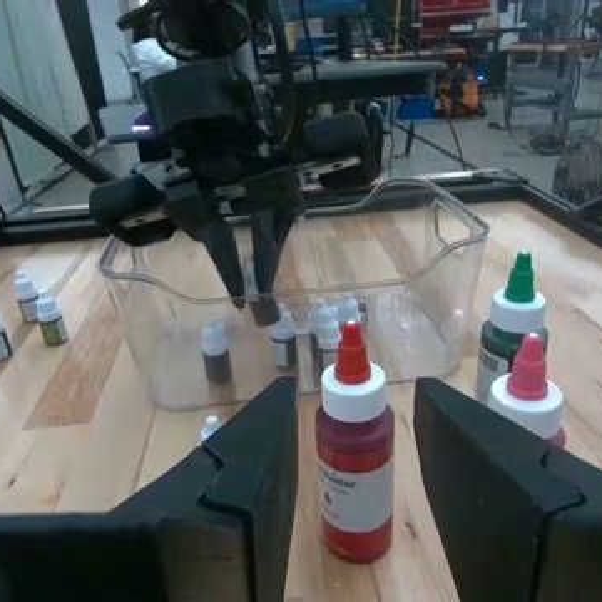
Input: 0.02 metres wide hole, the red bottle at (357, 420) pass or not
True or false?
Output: false
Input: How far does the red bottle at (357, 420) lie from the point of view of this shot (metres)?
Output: 0.220 metres from the camera.
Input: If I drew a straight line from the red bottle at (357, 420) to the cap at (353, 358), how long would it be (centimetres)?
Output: About 2.5 centimetres, straight-line.
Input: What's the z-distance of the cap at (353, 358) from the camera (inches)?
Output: 8.7 inches or so.
